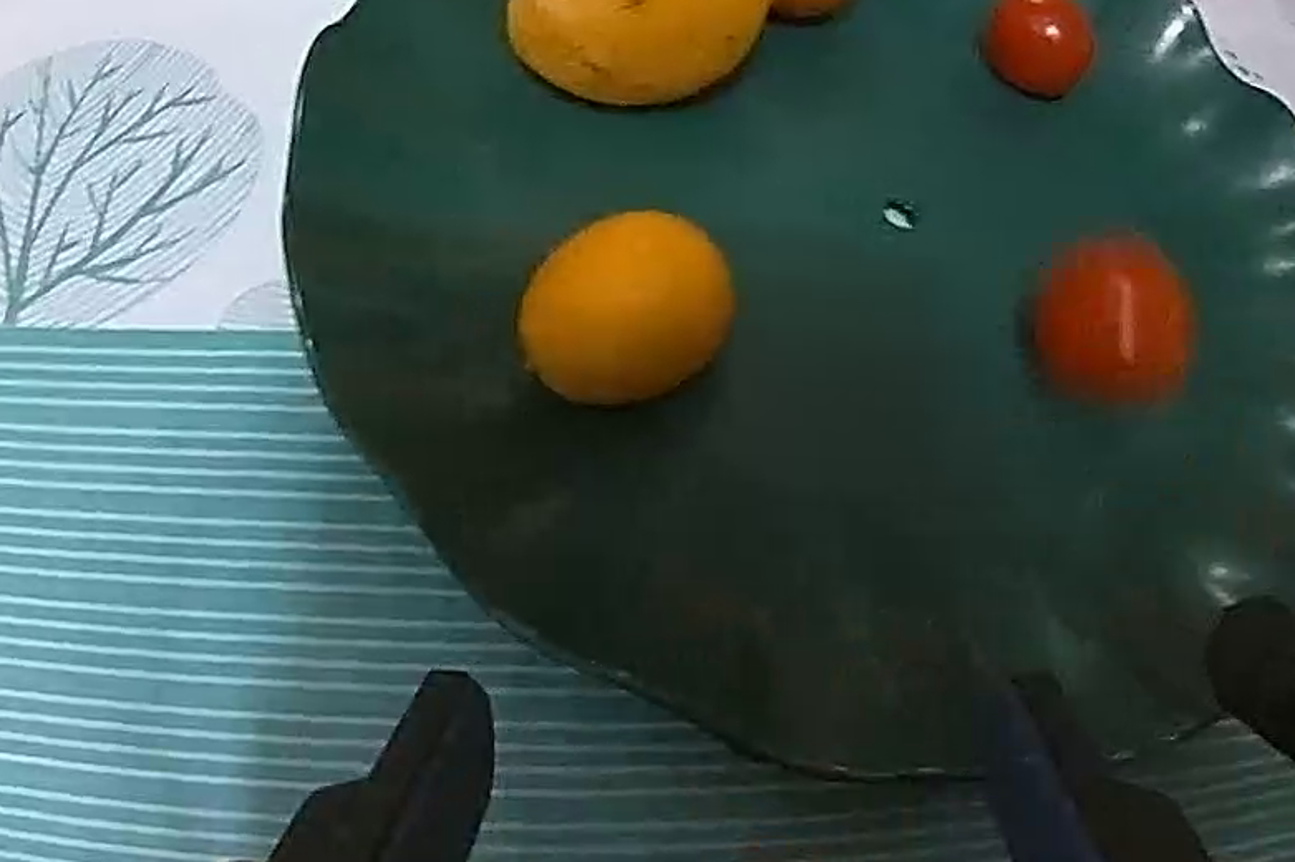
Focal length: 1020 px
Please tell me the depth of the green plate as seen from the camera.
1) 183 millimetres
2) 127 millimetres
1
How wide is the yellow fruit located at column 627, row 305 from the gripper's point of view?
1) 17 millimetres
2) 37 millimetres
2
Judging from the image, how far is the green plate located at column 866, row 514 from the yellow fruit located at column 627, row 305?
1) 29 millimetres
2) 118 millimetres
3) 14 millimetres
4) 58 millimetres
4
